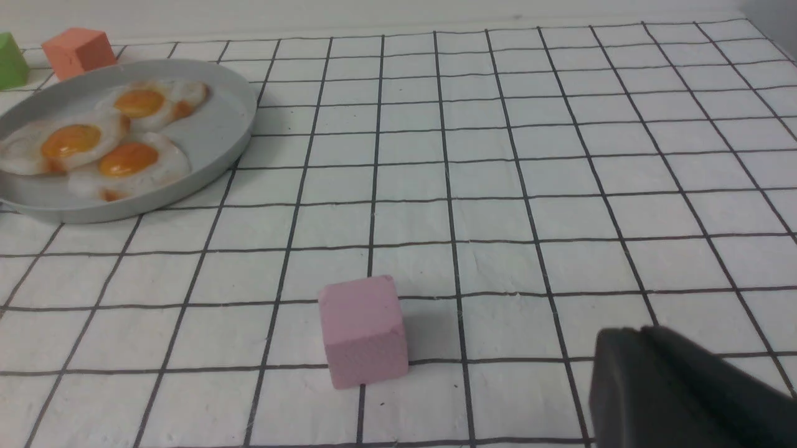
Prompt: the pink cube at (x=358, y=303), width
Reply in plain English.
Response: The real-world width of the pink cube at (x=358, y=303) is close to 34 mm.

